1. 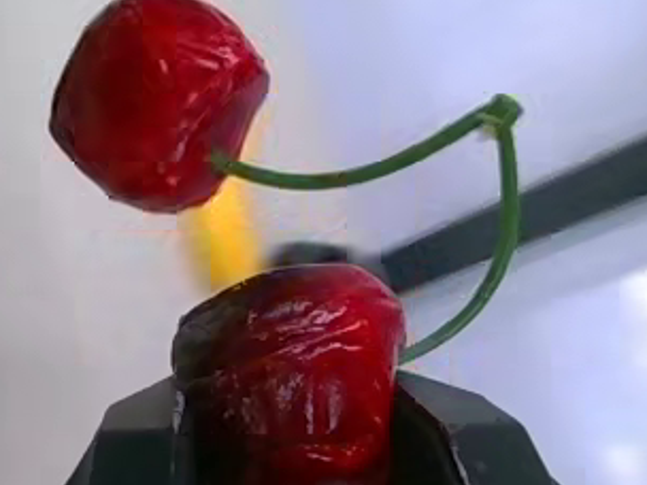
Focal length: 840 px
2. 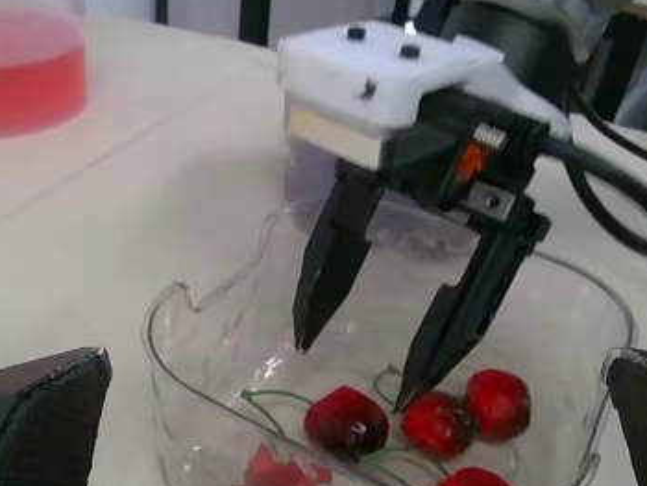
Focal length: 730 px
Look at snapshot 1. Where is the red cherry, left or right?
left
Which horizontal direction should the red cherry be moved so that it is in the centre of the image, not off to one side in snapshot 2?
left
